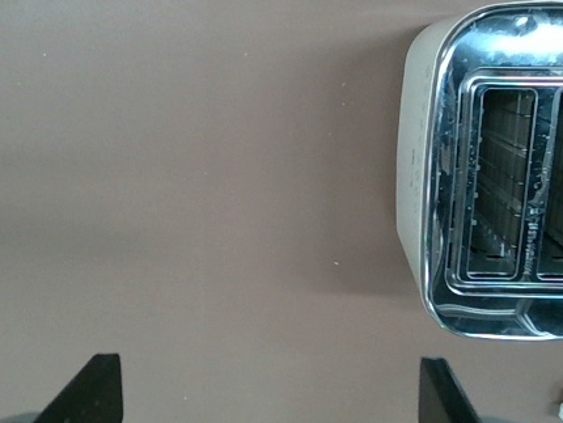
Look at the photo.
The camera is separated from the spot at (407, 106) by 45.4 cm.
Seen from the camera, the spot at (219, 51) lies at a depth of 51.5 cm.
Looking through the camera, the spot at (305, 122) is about 52.9 cm away.
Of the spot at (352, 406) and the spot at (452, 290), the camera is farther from the spot at (352, 406).
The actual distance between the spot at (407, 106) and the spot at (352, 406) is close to 37.8 cm.
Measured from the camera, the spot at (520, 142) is 36.3 cm away.
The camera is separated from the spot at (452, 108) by 34.0 cm.
